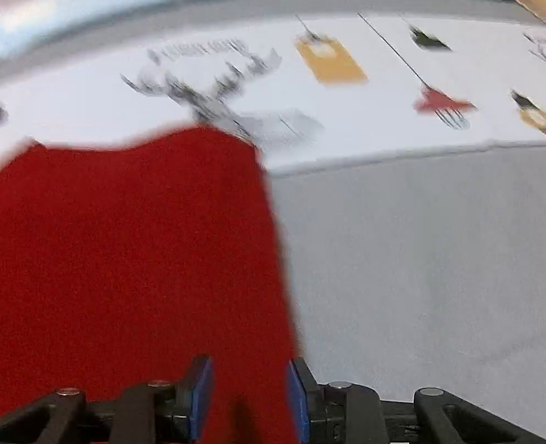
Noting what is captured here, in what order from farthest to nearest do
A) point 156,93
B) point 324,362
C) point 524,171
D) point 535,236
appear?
point 156,93
point 524,171
point 535,236
point 324,362

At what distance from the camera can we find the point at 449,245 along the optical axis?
0.30 meters

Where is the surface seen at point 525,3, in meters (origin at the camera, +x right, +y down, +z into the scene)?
(0.545, -0.488, 0.686)

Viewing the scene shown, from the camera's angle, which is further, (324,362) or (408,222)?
(408,222)

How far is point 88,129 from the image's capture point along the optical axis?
403mm

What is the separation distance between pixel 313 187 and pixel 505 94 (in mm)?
311

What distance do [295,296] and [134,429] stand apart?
0.21m

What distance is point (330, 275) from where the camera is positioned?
28.2cm

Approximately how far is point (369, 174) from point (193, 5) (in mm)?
462

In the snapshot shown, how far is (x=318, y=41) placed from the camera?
0.51m

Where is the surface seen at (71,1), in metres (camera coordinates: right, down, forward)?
(-0.370, -0.432, 0.644)

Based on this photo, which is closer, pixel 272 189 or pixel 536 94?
pixel 272 189

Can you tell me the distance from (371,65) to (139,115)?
27.3 cm

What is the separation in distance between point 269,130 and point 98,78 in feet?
0.83

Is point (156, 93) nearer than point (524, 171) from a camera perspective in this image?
No

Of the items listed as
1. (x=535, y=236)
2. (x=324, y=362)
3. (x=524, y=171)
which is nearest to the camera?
(x=324, y=362)

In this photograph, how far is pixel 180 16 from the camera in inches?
22.82

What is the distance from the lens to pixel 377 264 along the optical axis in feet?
0.94

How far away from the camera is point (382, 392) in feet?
0.74

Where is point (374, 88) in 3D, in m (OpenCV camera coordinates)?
(0.112, -0.149, 0.434)

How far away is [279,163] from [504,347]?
0.758 feet

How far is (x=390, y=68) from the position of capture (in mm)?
464

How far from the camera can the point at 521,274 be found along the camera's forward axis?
0.28 meters
